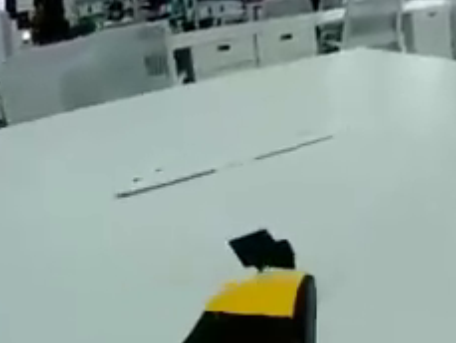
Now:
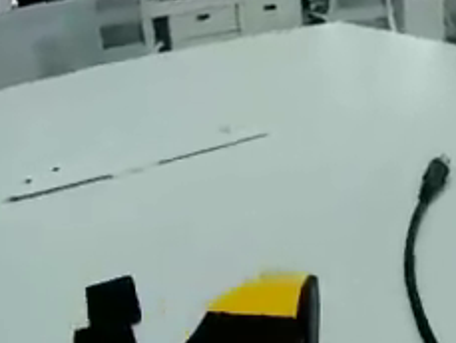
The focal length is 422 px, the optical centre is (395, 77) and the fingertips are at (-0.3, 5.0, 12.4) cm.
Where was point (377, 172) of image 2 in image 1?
[412, 177]
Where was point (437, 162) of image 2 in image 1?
out of view
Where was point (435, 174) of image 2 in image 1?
out of view
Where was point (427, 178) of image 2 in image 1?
out of view
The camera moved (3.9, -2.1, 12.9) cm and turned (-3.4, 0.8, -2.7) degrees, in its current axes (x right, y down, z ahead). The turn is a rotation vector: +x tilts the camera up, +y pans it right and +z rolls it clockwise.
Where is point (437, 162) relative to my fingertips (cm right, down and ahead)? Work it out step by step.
Same point in image 1: out of view, so can't triangulate
Depth by eye ~ 31.4 cm
Right of the camera = (x - centre x) * depth / focal length = (437 - 395) * 31.4 / 422 = 3.1 cm
Down from the camera = (y - centre y) * depth / focal length = (162 - 77) * 31.4 / 422 = 6.3 cm
From the fingertips = (right, down, depth) - fingertips = (3.1, 6.3, 31.4) - (-0.3, 5.0, 12.4) = (3.4, 1.3, 19.0) cm
Between the fingers? no
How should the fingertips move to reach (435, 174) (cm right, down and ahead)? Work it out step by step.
Same point in image 1: out of view, so can't triangulate
Depth by eye ~ 30.3 cm
Right of the camera = (x - centre x) * depth / focal length = (435 - 395) * 30.3 / 422 = 2.9 cm
Down from the camera = (y - centre y) * depth / focal length = (174 - 77) * 30.3 / 422 = 7.0 cm
From the fingertips = (right, down, depth) - fingertips = (2.9, 7.0, 30.3) - (-0.3, 5.0, 12.4) = (3.2, 2.0, 17.9) cm
Between the fingers? no
